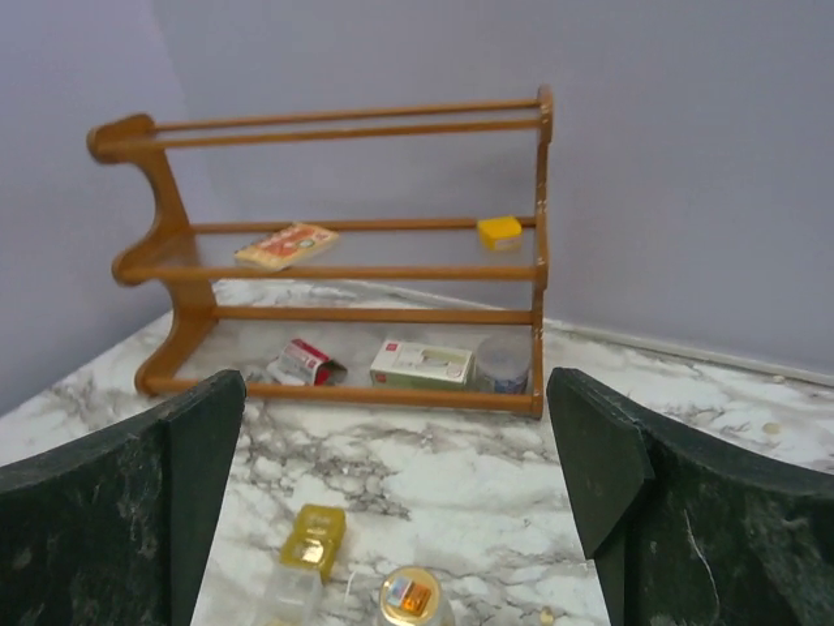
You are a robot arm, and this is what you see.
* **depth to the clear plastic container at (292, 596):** 39.4 cm.
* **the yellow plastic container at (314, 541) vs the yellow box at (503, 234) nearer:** The yellow plastic container.
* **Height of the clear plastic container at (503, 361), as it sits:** 5.9 cm.
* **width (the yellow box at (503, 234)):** 4.6 cm.
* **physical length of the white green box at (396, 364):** 11.3 cm.
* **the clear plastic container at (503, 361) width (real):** 5.9 cm.
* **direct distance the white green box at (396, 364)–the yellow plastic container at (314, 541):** 22.0 cm.
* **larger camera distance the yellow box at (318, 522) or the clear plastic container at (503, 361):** The clear plastic container.
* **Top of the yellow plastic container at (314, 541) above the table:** 2.5 cm.
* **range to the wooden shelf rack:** 62.7 cm.
